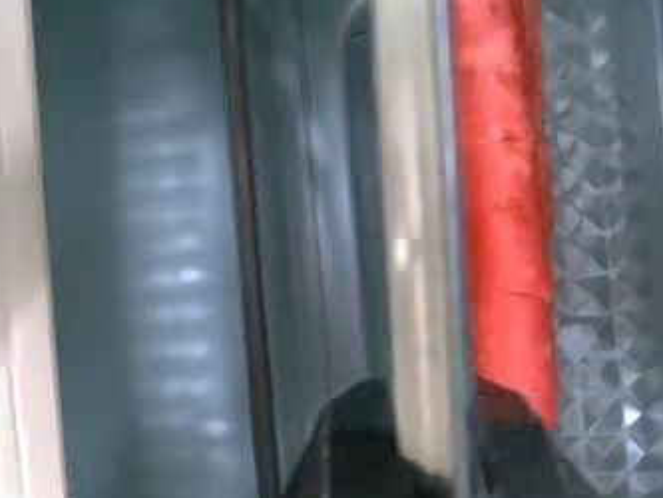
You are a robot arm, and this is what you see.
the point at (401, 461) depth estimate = 0.06 m
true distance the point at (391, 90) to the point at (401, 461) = 0.03 m
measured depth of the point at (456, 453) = 0.06 m
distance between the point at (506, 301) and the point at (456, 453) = 0.05 m
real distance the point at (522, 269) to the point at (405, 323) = 0.05 m
